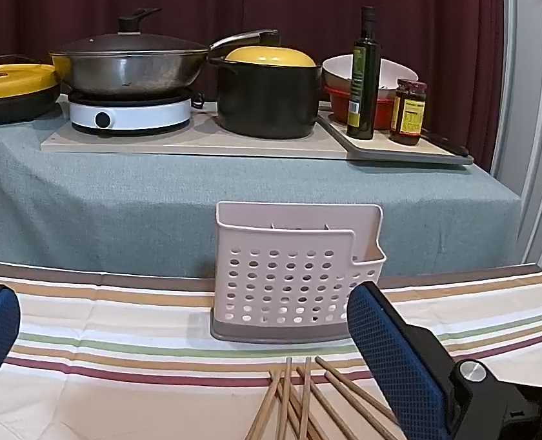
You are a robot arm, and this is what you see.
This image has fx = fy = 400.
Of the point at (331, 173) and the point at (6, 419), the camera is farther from the point at (331, 173).
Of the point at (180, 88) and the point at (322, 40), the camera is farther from the point at (322, 40).
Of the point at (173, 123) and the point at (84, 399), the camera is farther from the point at (173, 123).
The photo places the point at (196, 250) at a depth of 646mm.
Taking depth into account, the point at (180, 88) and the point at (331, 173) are 329mm apart.
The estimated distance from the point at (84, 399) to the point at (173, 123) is 541mm.
